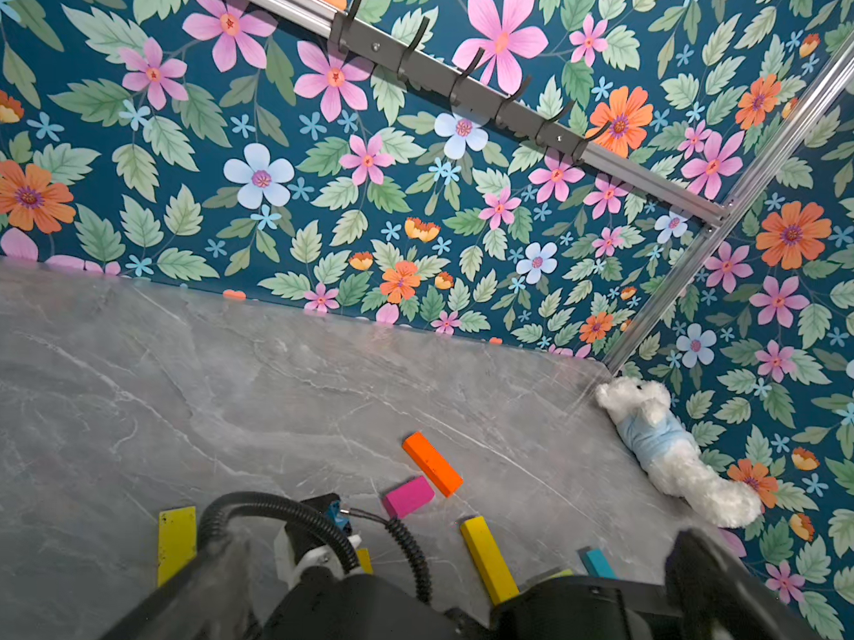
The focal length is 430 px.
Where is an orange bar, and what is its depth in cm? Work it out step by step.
Pixel: (419, 449)
Endpoints: (408, 437), (456, 490)
Size in the image = √((456 − 408)² + (490 − 437)²) = 72 px
Physical size ≈ 9.0 cm
Distance from the camera = focal length × physical size ÷ size in the image = 430 × 9.0 ÷ 72 = 53.8 cm
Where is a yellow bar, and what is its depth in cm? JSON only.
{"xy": [484, 549], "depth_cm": 51.4}
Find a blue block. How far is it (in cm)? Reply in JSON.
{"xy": [595, 562], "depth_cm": 57.1}
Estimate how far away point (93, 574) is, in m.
0.35
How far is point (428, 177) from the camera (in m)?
0.66
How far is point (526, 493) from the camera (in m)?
0.62
